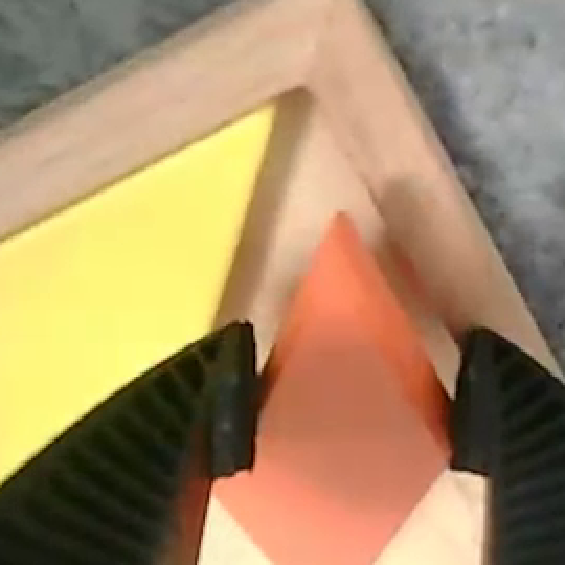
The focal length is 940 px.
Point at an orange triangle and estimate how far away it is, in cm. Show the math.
Location: (350, 444)
Opposite edges: (265, 390), (444, 467)
Size in pixels = sqrt((444 - 265)^2 + (467 - 390)^2) = 195 px
Actual size: about 2.5 cm
Distance = focal length * actual size / size in pixels = 940 * 2.5 / 195 = 12.1 cm
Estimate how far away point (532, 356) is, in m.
0.12
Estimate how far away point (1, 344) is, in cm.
12.7
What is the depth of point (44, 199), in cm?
11.6
